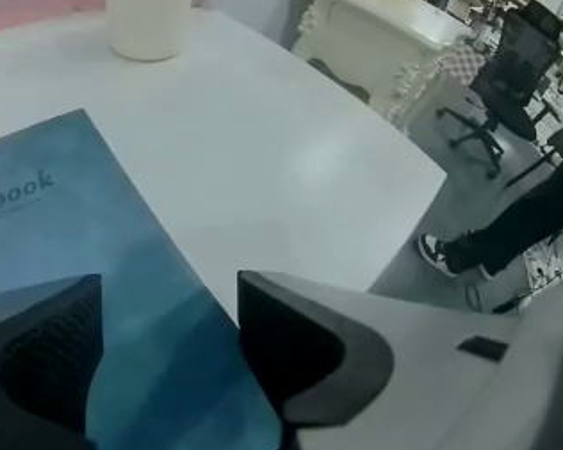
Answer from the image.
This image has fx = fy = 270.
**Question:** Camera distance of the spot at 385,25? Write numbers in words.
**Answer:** sixty-two centimetres

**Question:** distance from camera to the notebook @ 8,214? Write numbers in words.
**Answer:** nine centimetres

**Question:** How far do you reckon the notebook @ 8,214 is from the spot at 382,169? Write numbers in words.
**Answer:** twenty-six centimetres

